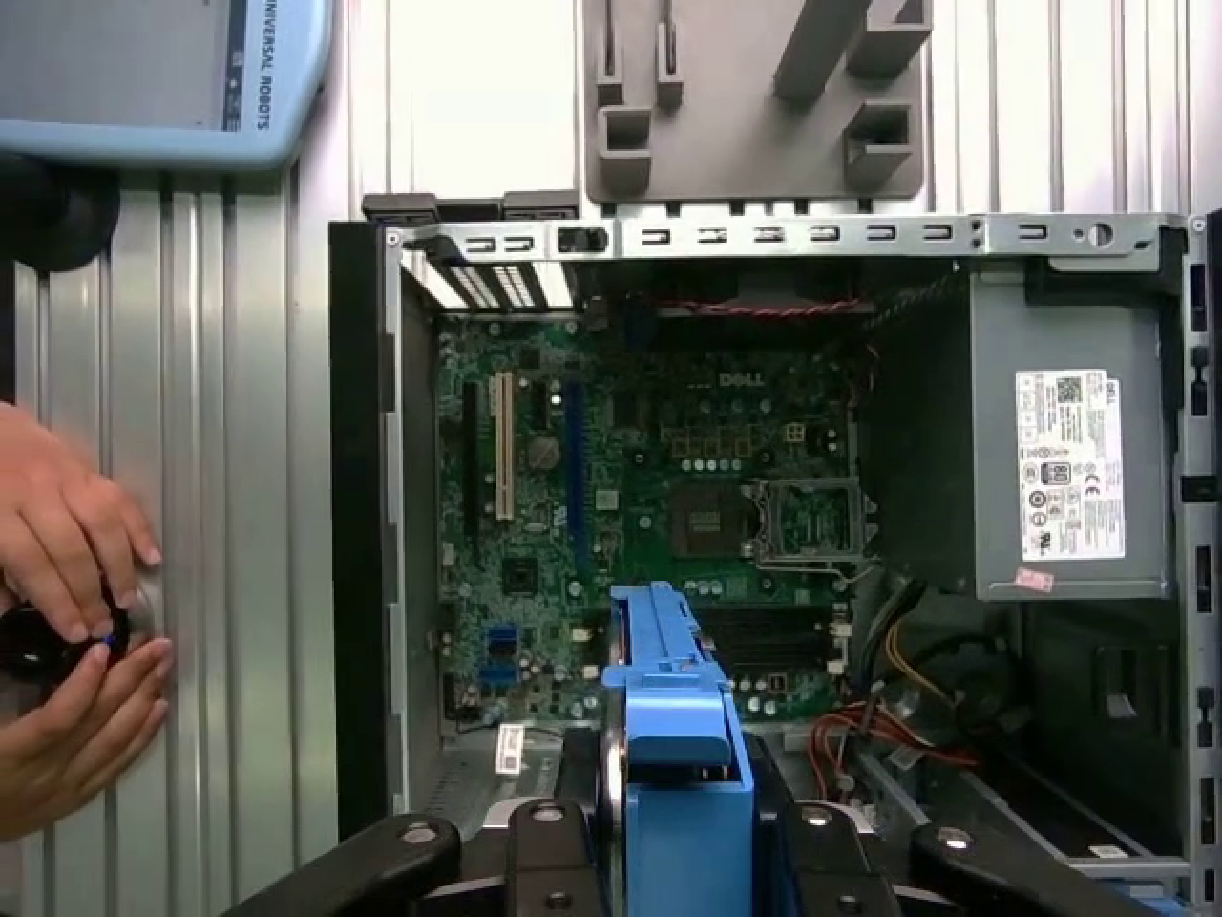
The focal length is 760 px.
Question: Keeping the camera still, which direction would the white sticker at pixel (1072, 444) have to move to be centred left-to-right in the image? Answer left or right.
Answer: Left.

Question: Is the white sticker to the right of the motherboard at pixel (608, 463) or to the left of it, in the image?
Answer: Right.

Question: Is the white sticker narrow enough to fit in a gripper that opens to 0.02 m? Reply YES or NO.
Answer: NO.

